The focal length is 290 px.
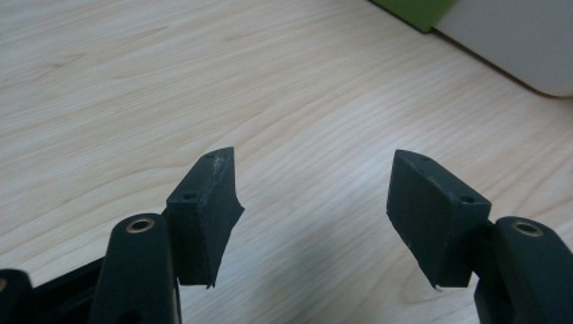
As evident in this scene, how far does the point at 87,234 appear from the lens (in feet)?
0.47

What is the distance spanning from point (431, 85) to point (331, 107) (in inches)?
2.75

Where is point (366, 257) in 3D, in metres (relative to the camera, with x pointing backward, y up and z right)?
(-0.129, -0.042, 0.036)

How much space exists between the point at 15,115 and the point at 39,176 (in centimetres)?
6.8

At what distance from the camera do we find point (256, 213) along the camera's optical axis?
0.480 ft

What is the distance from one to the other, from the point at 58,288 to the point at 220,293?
0.239 ft

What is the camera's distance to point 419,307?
0.378ft

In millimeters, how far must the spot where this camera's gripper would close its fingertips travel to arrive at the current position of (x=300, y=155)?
54

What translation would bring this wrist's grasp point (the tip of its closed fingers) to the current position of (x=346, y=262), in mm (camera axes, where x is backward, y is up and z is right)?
(-15, -38, 16)

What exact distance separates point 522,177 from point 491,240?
109 mm

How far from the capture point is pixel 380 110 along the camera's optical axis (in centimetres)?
18.3

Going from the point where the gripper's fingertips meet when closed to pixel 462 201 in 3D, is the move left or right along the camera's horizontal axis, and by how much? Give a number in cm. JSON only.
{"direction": "right", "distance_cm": 3.2}

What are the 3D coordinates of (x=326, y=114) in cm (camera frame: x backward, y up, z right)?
(-18.4, 3.0, 2.6)

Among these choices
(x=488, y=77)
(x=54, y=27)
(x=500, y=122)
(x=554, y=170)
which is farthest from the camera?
(x=54, y=27)

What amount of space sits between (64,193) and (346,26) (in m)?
0.23

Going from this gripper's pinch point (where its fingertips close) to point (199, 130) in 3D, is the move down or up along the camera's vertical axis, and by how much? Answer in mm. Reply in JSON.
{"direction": "up", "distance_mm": 26}

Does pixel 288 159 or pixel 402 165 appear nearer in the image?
pixel 402 165

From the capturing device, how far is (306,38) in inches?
9.31

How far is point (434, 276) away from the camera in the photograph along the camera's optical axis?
0.08 meters

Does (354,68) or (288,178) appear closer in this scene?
(288,178)

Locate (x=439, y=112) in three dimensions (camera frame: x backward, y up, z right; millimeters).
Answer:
(-179, 30, 95)

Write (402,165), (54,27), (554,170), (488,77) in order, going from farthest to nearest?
(54,27) > (488,77) > (554,170) > (402,165)

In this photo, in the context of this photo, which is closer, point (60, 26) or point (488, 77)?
point (488, 77)

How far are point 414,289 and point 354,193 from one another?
50mm

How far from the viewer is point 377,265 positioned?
12.6cm

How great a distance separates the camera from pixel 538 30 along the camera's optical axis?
16.6 centimetres

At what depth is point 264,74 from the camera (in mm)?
211
